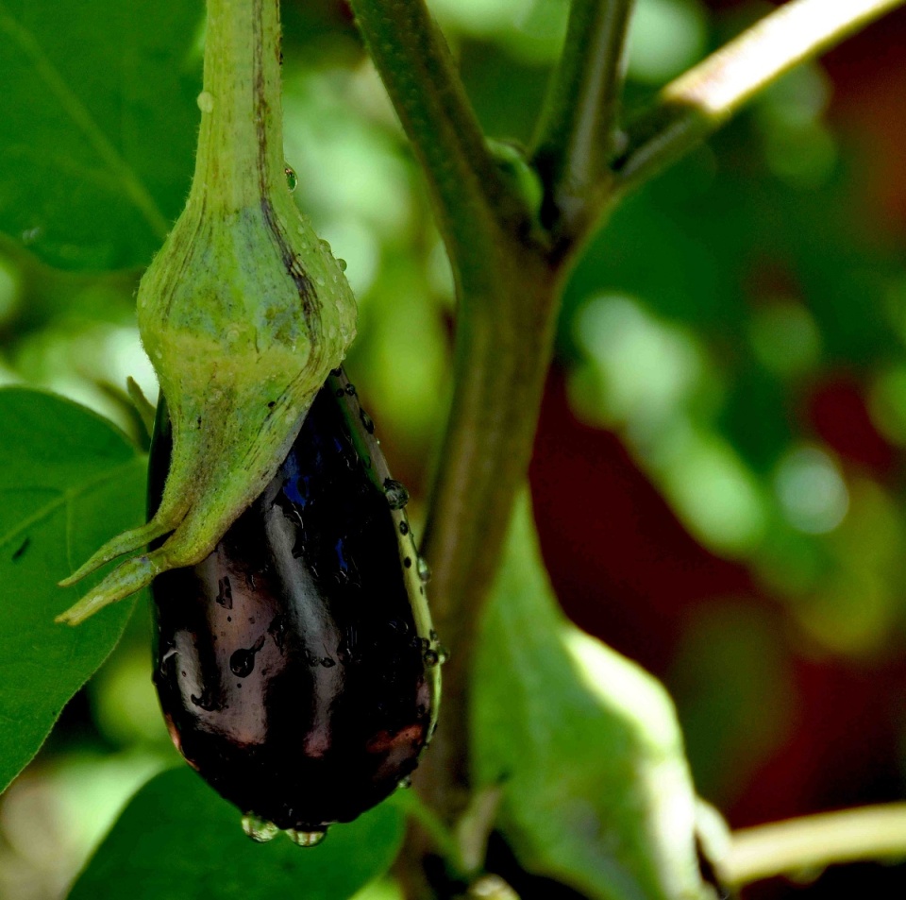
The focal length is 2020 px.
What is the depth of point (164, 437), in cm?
25.9
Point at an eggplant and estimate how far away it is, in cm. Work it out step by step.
Location: (303, 634)
Edges: (288, 830), (337, 369)
Apparent size = √((337 − 288)² + (830 − 369)²) = 464 px
Real size ≈ 6.1 cm
Depth = focal length × real size ÷ apparent size = 2020 × 6.1 ÷ 464 = 26.6 cm
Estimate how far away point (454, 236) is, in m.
0.294
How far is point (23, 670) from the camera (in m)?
0.281
